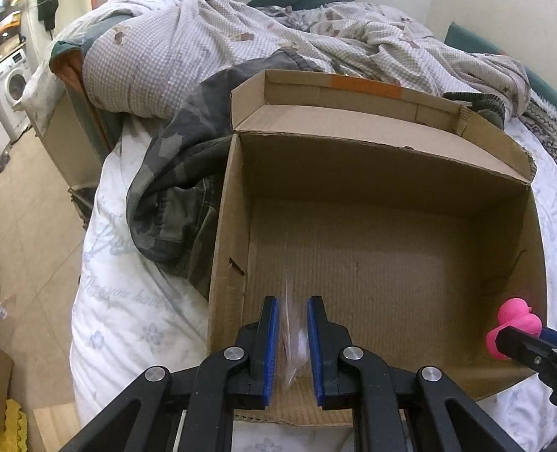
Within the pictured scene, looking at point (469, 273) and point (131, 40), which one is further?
point (131, 40)

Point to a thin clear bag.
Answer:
[292,334]

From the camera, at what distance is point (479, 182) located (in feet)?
0.592

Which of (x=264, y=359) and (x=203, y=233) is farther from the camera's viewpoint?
(x=203, y=233)

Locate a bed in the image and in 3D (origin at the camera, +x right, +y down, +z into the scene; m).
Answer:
[126, 327], at (-0.156, 0.101, 0.216)

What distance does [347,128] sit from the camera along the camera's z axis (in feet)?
0.646

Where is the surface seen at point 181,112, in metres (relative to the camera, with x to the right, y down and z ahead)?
(-0.115, -0.134, 0.270)

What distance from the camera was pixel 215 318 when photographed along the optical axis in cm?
13.5

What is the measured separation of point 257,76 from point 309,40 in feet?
1.130

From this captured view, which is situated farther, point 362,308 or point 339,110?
point 339,110

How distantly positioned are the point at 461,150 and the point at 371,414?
24.7 centimetres

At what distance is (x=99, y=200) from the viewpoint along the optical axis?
1.048 ft

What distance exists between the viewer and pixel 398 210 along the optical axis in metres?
0.263

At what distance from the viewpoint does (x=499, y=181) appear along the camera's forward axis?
17.1cm

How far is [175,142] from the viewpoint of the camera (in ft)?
0.825

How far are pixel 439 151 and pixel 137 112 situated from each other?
1.427 ft

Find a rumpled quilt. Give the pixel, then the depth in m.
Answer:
[160,47], 0.309 m

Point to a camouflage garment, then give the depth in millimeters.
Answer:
(168, 184), 252 millimeters

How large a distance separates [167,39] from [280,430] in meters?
0.549

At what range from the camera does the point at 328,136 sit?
16.8cm

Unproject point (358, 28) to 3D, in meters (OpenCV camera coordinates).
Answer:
(0.185, -0.482, 0.468)
